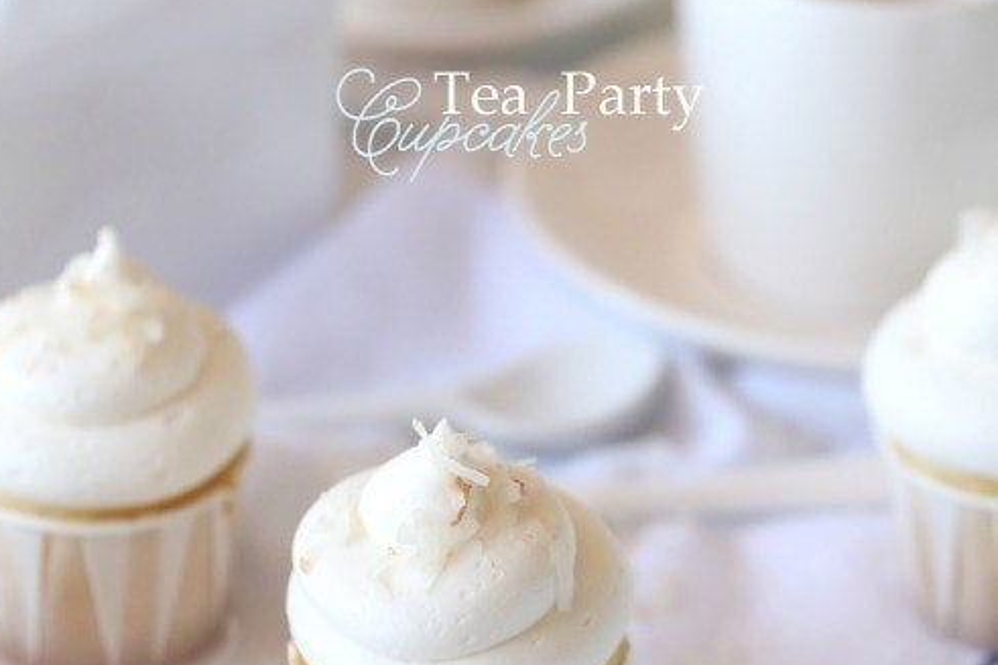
Q1. How far is it from the white spoon handle at (751, 489) over to the point at (509, 424)?
A1. 4.5 centimetres.

Q2. What distance separates the point at (793, 609) from the point at (622, 360)?
A2. 6.9 centimetres.

Q3. i need the depth for the white spoon handle at (751, 489)
A3. 61.9 centimetres.

Q4. What's the depth of the point at (793, 609) in this frame?
A4. 60.1 centimetres.

